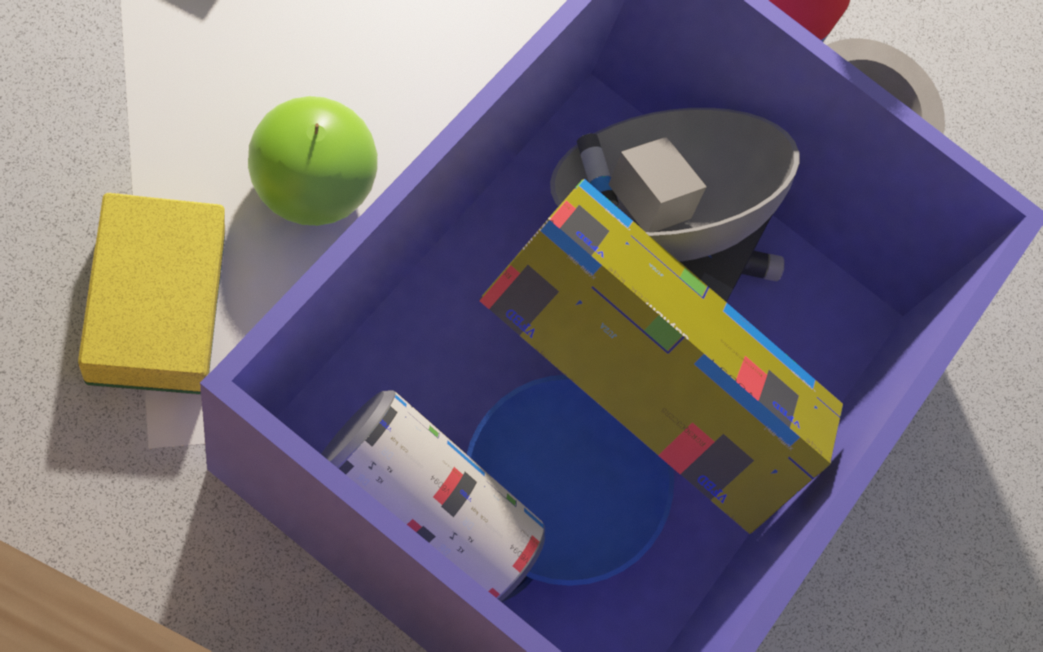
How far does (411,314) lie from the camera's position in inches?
35.90

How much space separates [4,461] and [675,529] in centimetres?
41.4

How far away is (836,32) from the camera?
105.9 cm

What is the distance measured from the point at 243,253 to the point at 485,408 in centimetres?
18.6

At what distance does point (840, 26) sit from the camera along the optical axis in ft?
3.484

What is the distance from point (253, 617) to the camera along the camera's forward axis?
0.830 meters

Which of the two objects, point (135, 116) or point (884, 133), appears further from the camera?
point (135, 116)

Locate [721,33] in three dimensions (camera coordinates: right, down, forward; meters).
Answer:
(0.125, -0.183, 0.879)

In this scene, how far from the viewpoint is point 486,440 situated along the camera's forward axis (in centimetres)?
85.1

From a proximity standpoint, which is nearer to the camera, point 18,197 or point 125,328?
point 125,328

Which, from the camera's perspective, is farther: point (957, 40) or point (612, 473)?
point (957, 40)

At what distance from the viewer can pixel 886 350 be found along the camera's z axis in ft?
3.073

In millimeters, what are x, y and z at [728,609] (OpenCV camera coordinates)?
(116, 158, 784)

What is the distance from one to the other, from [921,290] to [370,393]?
376 millimetres

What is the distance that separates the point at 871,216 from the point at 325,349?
1.199 feet

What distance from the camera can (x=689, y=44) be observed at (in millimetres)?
907

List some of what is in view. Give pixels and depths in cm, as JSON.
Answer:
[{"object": "sponge", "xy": [152, 294], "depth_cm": 84.7}, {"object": "block", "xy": [657, 185], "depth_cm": 85.5}]

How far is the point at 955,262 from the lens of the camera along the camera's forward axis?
0.901 m
